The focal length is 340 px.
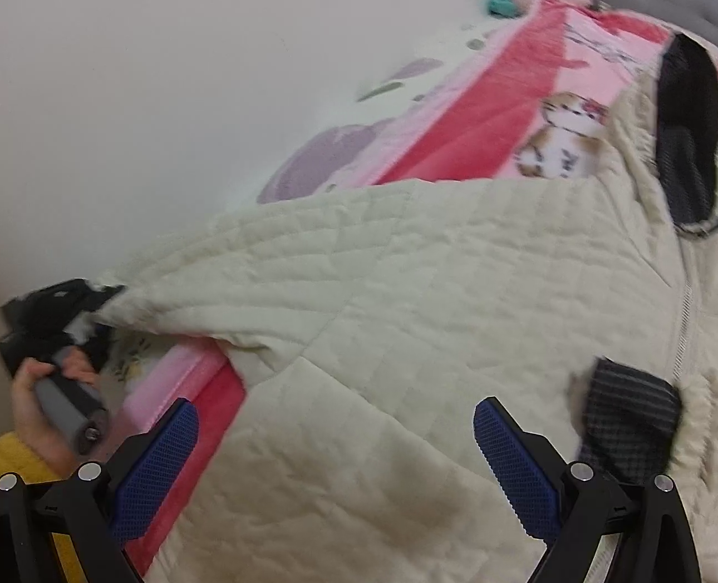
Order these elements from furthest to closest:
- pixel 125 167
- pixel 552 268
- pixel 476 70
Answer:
pixel 476 70
pixel 125 167
pixel 552 268

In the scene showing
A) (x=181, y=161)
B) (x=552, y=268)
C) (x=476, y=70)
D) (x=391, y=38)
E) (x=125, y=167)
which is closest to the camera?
(x=552, y=268)

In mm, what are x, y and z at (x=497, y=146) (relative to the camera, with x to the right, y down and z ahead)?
(170, -178, 367)

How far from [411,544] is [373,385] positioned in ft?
0.322

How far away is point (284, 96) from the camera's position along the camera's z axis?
51.8 centimetres

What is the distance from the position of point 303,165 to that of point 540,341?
0.489 metres

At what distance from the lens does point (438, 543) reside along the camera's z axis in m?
0.145

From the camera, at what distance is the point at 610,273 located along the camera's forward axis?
19.4 centimetres

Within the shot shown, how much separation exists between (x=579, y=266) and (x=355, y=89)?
613mm

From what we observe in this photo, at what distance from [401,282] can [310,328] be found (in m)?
0.068

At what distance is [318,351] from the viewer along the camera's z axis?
215 millimetres

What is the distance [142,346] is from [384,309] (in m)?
0.304

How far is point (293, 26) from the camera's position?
17.88 inches

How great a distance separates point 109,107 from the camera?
11.87 inches

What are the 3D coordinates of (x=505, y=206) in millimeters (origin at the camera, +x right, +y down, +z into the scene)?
(115, -67, 245)

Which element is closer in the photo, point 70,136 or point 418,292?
point 418,292

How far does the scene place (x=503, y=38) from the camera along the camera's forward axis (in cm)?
56.1

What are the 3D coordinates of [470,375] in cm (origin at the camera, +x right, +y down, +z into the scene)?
(6.5, 4.8, 18.8)

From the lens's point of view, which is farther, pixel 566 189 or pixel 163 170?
pixel 163 170

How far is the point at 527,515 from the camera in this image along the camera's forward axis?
2.72 inches

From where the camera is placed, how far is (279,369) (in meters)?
0.218

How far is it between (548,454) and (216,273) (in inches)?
10.43

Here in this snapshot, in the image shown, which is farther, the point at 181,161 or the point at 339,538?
the point at 181,161
